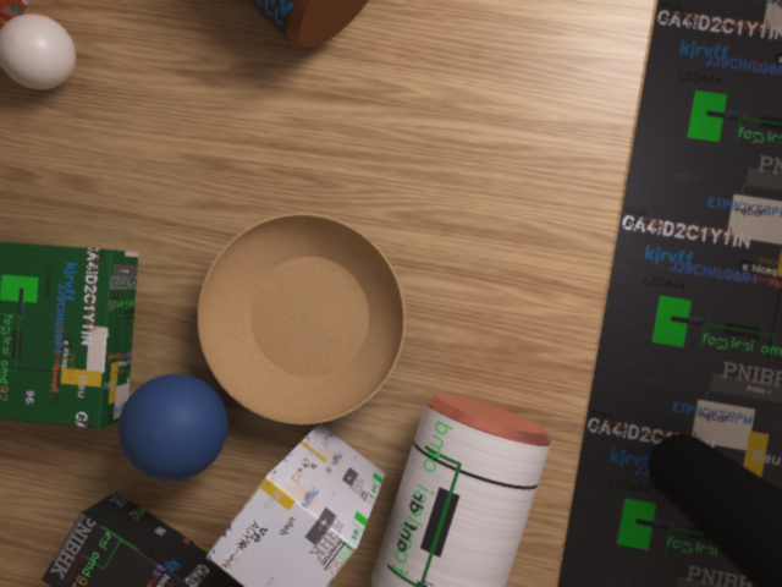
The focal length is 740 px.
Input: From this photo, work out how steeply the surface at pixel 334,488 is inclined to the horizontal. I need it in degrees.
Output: Around 90°
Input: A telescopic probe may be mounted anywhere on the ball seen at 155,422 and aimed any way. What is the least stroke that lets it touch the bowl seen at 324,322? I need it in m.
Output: Around 0.007m
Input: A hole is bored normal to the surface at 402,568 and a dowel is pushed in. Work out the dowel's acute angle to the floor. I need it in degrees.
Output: Around 52°
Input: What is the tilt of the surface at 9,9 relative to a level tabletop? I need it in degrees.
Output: Around 90°
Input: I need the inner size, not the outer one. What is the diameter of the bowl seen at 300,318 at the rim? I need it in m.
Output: Around 0.109m
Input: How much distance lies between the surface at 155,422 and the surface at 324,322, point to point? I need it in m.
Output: Around 0.103m
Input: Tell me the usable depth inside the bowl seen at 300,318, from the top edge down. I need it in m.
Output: Around 0.023m
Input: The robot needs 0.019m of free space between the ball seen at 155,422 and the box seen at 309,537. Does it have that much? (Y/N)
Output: Y
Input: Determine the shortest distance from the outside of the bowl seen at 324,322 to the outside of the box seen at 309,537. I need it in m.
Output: Around 0.005m
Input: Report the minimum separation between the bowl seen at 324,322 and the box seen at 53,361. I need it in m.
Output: Around 0.048m
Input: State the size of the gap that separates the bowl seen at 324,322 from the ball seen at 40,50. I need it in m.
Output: Around 0.136m
